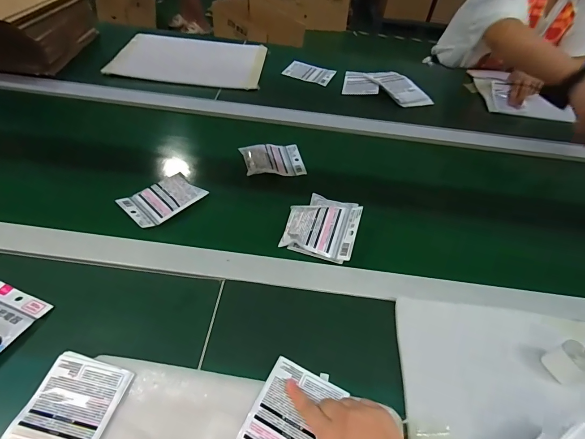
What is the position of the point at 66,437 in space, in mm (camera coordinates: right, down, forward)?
(-244, 236, 365)

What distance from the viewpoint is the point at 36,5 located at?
32.19 inches

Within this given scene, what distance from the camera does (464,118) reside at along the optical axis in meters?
1.18

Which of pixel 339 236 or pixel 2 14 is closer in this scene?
pixel 339 236

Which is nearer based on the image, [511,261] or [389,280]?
[389,280]

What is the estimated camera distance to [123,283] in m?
0.66

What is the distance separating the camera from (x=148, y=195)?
61.0 cm

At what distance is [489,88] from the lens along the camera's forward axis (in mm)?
948

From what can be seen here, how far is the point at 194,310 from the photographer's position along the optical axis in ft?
2.53

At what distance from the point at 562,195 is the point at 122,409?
1094 mm

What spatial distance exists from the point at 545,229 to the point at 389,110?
1.813 ft

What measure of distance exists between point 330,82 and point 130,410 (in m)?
0.88

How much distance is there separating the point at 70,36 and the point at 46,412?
0.91 m

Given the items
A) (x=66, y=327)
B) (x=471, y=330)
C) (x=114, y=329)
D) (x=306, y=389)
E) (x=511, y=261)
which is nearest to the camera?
(x=306, y=389)

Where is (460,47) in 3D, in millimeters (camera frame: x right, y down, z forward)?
(553, -567, 1112)

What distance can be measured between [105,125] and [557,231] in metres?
1.20

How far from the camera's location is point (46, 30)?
31.78 inches

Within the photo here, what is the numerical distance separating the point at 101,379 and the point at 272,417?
208 mm

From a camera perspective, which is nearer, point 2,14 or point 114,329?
point 114,329

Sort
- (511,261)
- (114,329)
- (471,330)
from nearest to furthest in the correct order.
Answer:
1. (471,330)
2. (114,329)
3. (511,261)

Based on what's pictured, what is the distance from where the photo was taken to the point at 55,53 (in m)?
0.85

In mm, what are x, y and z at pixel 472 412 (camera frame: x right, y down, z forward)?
(225, 241, 422)

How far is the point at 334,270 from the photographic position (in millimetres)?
592
